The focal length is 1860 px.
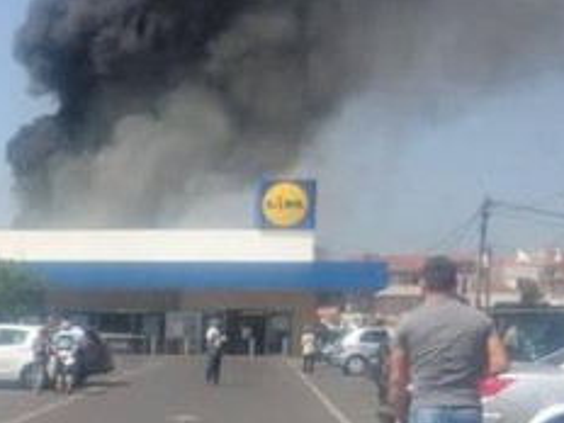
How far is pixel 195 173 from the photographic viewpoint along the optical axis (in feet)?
249

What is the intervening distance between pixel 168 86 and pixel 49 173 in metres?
9.38

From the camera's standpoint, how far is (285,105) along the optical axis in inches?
2834

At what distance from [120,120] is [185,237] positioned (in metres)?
7.40

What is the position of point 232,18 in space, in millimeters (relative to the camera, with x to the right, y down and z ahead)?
(-1840, -7162, 68858)

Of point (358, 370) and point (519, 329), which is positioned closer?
point (519, 329)

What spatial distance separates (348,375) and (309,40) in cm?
2177

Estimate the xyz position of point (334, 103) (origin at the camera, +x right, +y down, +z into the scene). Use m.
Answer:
(2.03, -4.22, 72.73)

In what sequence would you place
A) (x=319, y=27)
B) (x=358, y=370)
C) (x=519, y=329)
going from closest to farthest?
(x=519, y=329), (x=358, y=370), (x=319, y=27)

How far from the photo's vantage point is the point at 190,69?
70739 millimetres

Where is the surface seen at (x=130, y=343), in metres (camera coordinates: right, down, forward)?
(-6.42, 5.61, 78.70)

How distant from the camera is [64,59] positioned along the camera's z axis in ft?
232

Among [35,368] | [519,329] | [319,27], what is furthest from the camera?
[319,27]

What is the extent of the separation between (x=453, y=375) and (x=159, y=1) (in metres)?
58.5

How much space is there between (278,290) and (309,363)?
2505cm

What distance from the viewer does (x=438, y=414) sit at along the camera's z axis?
938 cm

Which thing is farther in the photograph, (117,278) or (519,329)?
(117,278)

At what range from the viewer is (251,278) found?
254 feet

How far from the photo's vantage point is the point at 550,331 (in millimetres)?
20983

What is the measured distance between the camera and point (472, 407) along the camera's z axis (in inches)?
371

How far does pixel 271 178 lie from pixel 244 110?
5.08 meters

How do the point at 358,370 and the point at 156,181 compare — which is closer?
the point at 358,370

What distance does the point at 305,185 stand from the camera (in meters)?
75.8
